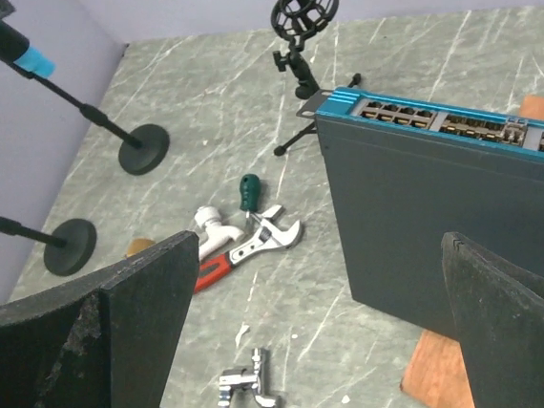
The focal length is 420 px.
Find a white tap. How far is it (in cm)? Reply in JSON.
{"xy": [220, 233], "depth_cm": 65.5}
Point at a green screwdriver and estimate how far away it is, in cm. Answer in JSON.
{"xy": [249, 183], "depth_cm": 66.6}
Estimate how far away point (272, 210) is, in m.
0.651
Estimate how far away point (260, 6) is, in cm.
80.7
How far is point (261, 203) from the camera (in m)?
0.679
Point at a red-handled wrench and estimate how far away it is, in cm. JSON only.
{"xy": [268, 240], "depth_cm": 63.1}
